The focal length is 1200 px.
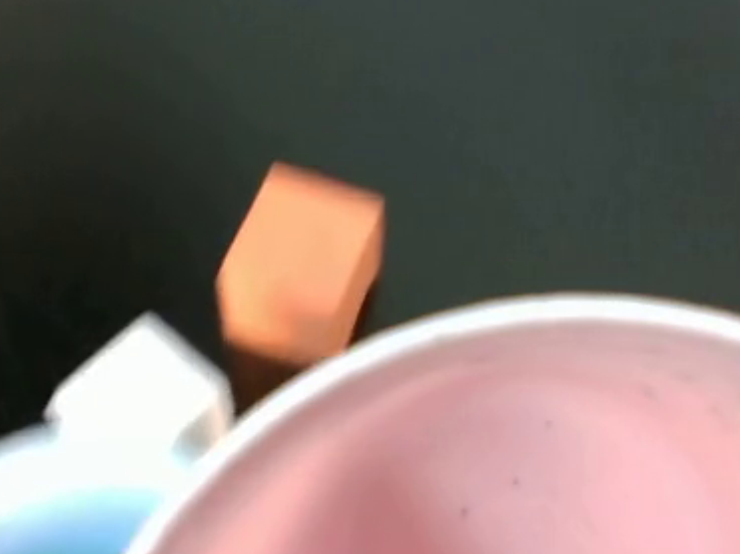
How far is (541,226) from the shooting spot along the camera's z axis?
39.3 cm

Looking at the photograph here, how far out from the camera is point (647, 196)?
1.313 feet

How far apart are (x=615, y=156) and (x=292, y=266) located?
0.130 meters

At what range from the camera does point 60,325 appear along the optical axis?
37.2cm

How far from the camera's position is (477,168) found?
404 millimetres

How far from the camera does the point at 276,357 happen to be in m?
0.365

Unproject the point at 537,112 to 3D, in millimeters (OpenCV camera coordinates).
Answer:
(58, -57, 417)

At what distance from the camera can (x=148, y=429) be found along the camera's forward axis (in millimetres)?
323

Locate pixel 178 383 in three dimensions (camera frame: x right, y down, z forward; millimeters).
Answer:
(-52, 29, 331)

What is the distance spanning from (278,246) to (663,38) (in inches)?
7.02

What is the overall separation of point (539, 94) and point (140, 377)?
0.177 metres

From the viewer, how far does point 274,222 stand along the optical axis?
0.349m

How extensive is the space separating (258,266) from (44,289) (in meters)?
0.078

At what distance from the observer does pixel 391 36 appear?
17.09 inches

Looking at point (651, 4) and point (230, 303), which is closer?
point (230, 303)

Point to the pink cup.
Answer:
[537, 523]
